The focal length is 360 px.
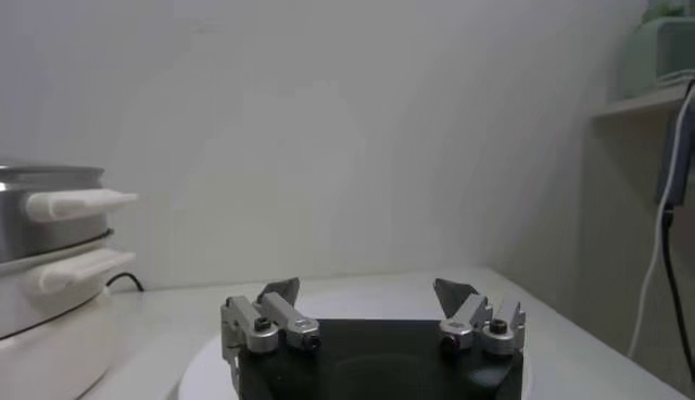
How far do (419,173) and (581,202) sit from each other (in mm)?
342

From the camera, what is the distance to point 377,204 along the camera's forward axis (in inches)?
26.70

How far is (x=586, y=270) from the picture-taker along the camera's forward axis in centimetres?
73.1

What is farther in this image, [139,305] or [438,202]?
[438,202]

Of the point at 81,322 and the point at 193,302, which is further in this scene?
the point at 193,302

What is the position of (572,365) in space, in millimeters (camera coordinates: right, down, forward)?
(219, 162, 348)

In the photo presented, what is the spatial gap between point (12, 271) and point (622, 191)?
935mm

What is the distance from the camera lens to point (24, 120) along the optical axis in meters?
0.631

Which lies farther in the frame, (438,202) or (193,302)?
(438,202)

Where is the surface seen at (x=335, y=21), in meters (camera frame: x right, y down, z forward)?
(-0.030, -0.324, 0.638)

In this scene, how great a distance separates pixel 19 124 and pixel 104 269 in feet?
1.697

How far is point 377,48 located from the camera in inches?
25.52

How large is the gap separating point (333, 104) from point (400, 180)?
18.8 cm

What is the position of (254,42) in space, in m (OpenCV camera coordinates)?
(-0.173, -0.283, 0.633)

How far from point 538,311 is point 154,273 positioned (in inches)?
25.37

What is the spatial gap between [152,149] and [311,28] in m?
0.359

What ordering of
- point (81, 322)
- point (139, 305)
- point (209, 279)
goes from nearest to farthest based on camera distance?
point (81, 322), point (139, 305), point (209, 279)

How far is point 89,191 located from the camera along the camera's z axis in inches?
12.62

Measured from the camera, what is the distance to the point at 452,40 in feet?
2.154

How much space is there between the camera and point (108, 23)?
62.3 cm

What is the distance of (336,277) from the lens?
2.210 feet

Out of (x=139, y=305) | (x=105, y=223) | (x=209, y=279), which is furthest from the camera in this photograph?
(x=209, y=279)

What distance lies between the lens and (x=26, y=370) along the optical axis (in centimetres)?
28.6
